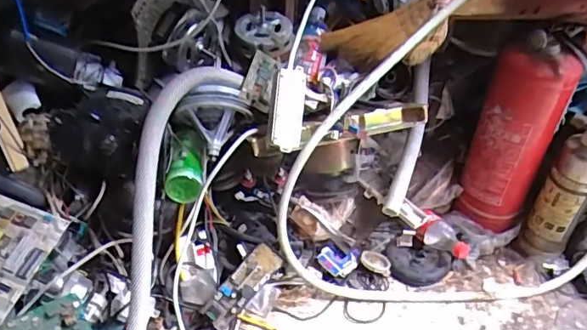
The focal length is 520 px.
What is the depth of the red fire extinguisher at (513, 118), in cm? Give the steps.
Opposite edges: (555, 35), (472, 221)
Actual span ~ 40.9 cm
Span in pixels = sqrt((555 - 472)**2 + (221 - 35)**2) = 204 px
Distance from the camera = focal length * actual span / span in pixels = 520 * 40.9 / 204 = 104.3 cm
